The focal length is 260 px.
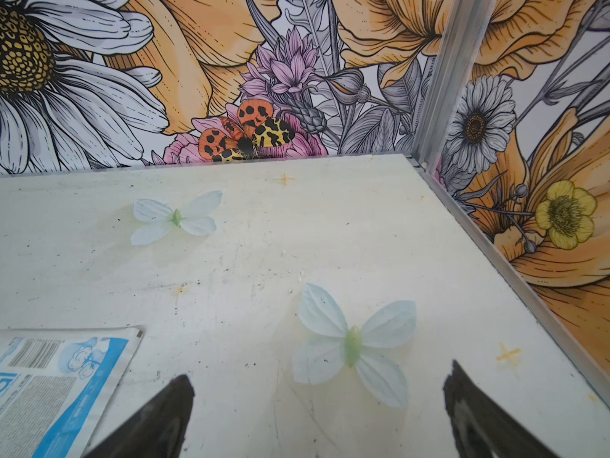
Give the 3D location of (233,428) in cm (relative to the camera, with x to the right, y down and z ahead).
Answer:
(-4.5, 11.9, 16.0)

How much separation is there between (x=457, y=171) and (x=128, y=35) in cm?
47.7

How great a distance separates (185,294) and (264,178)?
0.189 meters

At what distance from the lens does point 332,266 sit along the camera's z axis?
253mm

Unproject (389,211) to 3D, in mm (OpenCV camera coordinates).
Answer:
(107, -19, 315)

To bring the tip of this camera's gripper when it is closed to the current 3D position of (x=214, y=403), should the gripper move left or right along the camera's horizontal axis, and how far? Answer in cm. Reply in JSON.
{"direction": "left", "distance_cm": 6.4}

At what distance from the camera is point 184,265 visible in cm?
25.7

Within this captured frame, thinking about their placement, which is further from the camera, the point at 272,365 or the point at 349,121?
the point at 349,121

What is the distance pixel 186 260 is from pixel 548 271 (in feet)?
1.274

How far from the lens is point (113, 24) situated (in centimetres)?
32.1

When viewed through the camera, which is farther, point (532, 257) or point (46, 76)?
point (46, 76)

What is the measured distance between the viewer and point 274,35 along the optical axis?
1.132ft

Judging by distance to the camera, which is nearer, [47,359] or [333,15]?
[47,359]

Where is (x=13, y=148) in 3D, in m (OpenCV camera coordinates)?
(-0.407, -0.105, 0.390)

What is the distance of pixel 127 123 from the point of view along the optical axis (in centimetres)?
38.8

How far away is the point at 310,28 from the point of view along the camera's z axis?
13.58 inches

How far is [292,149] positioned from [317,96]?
0.087 meters

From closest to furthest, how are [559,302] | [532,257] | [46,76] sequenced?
[559,302] < [532,257] < [46,76]

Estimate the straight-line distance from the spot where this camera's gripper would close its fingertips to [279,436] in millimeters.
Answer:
95

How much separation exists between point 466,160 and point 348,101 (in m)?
0.200

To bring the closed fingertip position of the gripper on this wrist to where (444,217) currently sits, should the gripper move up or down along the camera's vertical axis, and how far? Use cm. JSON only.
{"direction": "up", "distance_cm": 6.7}

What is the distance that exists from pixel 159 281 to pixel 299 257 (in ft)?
0.430

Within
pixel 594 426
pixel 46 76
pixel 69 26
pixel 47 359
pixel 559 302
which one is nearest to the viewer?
pixel 594 426

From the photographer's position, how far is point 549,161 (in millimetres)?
261

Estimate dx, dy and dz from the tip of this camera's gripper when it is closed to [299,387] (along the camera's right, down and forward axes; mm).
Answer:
(-8, 50, 84)

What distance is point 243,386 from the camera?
0.178 metres

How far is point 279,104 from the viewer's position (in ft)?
1.304
